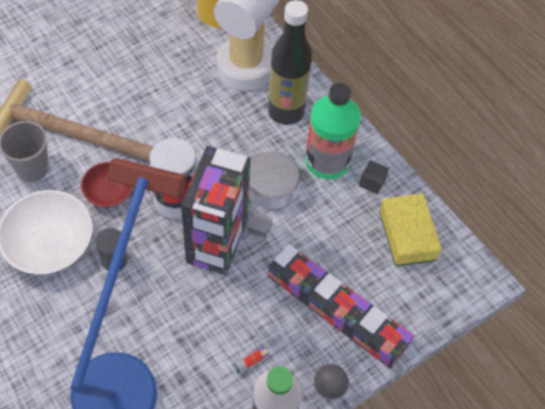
In camera coordinates, the block at (260,225) has a depth of 4.1 feet.
Straight-line distance, the bottle at (332,134) to the ball at (331,381): 1.1 feet.
The actual distance between the can at (273,179) and the spot at (204,6) is close to 1.2 feet.
The depth of the ball at (331,381) is 3.7 feet.
The depth of the bottle at (332,134) is 4.0 feet.
Given the can at (273,179) and the spot at (130,407), the farther one from the lens is the can at (273,179).
The spot at (283,158) has a depth from the camera of 4.2 feet.
